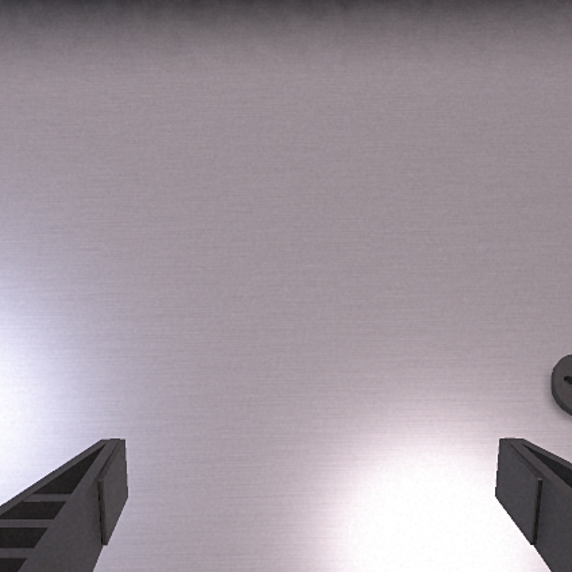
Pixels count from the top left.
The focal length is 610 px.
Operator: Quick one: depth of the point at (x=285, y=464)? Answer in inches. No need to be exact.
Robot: 9 inches
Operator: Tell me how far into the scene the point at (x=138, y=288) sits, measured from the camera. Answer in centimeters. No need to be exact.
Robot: 27 centimeters
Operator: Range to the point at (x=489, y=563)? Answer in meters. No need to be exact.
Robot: 0.21 meters
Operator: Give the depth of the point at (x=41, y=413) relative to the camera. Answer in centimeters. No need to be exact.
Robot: 23 centimeters
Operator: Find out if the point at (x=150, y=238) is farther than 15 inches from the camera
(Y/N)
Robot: N
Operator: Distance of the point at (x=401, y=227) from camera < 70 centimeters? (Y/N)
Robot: Y
